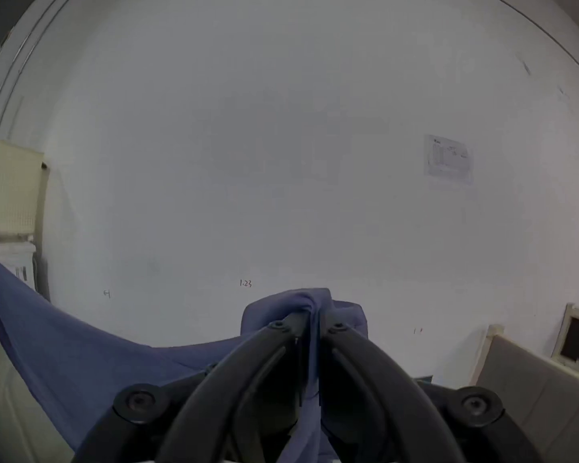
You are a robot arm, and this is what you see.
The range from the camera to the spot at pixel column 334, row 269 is 70 centimetres.
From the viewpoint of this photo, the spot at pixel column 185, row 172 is 73 centimetres away.
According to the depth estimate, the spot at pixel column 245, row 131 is 71 centimetres from the camera.
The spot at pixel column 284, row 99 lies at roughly 70 centimetres from the camera.
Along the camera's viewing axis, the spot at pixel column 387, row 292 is 69 centimetres out.
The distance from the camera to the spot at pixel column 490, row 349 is 56 centimetres.
